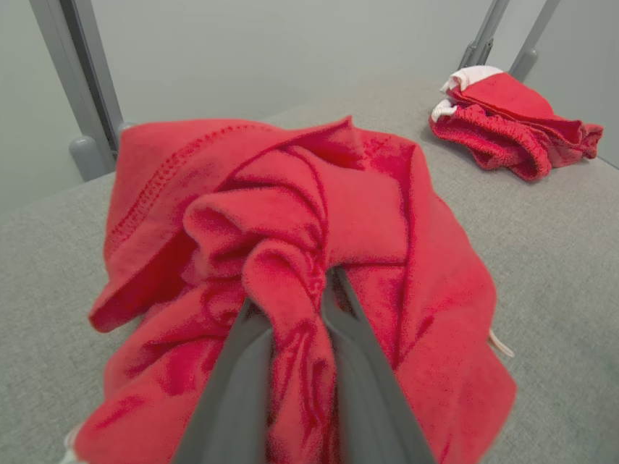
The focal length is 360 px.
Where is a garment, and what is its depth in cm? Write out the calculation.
Location: (495, 117)
Edges: (443, 91), (570, 163)
Span in the image = sqrt((570 - 443)**2 + (163 - 91)**2) = 146 px
True span ~ 15.0 cm
Depth = focal length * true span / span in the image = 360 * 15.0 / 146 = 37.0 cm
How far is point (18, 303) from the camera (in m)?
0.202
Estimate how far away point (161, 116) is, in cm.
58.7
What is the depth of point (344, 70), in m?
0.777
